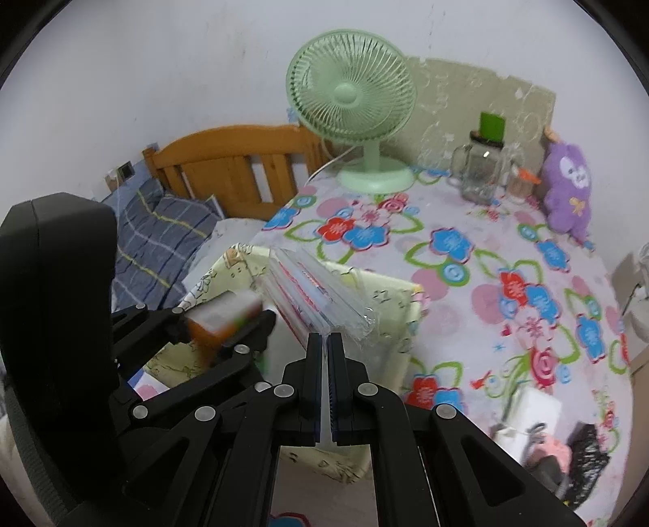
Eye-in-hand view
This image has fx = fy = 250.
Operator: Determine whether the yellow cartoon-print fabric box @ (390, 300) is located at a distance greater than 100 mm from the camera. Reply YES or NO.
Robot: YES
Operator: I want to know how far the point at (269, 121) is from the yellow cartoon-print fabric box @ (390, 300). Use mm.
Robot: Roughly 667 mm
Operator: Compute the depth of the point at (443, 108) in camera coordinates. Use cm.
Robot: Roughly 41.8 cm
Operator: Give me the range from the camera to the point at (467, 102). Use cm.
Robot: Roughly 37.9 cm
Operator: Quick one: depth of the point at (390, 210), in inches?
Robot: Roughly 16.9 in
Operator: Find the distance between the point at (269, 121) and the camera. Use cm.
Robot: Roughly 62.0 cm
